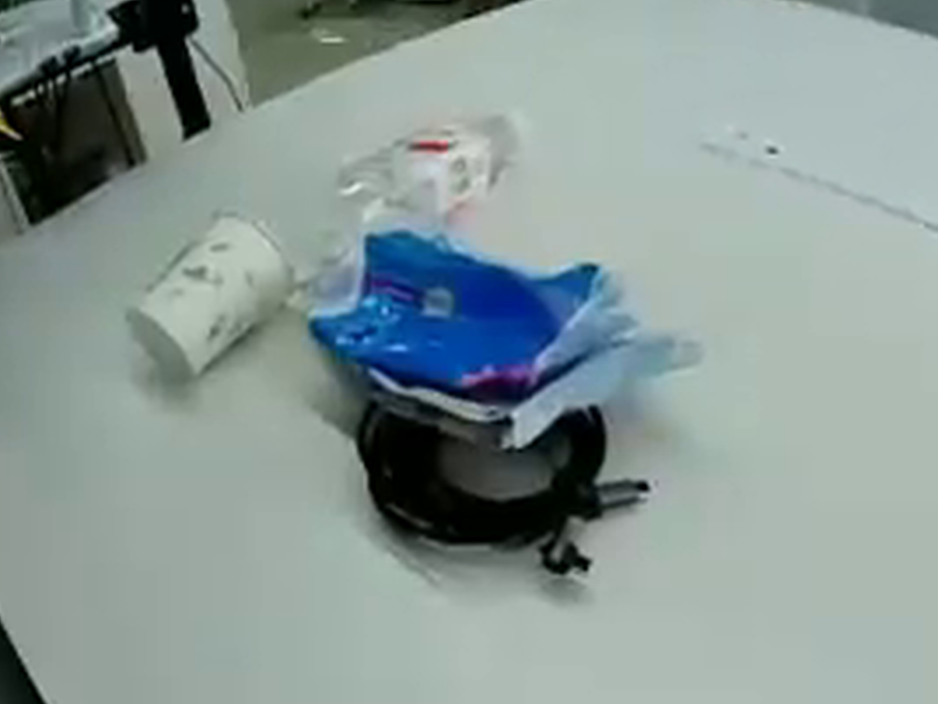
What is the true length of the paper cup, not its size in pixels?
Answer: Approximately 9.1 centimeters
